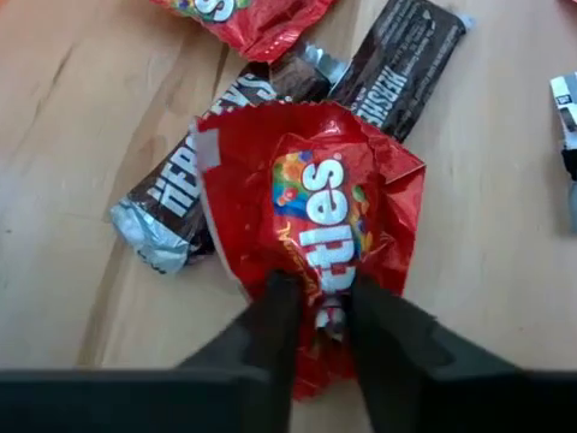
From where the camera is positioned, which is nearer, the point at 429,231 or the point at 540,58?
the point at 429,231

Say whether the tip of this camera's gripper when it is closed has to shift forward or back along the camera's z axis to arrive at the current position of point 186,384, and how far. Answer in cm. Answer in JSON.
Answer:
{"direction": "back", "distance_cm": 7.5}

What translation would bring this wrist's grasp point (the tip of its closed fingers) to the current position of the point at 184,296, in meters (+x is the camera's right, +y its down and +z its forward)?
(-0.040, 0.003, 0.004)

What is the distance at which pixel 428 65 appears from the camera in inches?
5.15

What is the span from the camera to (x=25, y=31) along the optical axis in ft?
0.458

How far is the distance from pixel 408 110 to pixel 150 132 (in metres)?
0.084

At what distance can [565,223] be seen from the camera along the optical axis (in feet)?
0.407

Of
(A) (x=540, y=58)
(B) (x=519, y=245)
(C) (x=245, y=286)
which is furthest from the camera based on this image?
(A) (x=540, y=58)

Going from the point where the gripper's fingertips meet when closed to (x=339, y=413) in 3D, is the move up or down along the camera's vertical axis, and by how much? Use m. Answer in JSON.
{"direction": "down", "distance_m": 0.034}

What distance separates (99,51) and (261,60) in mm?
61

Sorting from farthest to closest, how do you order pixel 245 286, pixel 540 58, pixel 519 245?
1. pixel 540 58
2. pixel 519 245
3. pixel 245 286

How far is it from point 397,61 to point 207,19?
6.5cm

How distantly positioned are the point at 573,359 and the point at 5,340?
0.535ft

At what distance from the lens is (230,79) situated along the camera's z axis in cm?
13.6

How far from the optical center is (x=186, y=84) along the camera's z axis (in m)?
0.135

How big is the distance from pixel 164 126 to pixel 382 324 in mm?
96

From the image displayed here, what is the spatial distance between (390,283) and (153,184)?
0.073m

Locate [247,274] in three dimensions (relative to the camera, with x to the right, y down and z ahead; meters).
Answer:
(-0.011, 0.015, 0.101)

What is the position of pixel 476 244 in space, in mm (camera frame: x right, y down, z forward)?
(59, 9, 121)

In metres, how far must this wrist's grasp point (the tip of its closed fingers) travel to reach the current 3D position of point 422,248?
0.035

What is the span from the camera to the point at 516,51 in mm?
144

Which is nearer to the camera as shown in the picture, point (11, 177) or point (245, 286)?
point (245, 286)

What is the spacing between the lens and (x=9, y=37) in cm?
13.9

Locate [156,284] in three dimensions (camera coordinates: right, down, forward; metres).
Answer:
(-0.039, 0.020, 0.114)

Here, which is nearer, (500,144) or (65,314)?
(65,314)

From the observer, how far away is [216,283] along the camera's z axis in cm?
11.5

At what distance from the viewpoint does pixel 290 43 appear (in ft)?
0.427
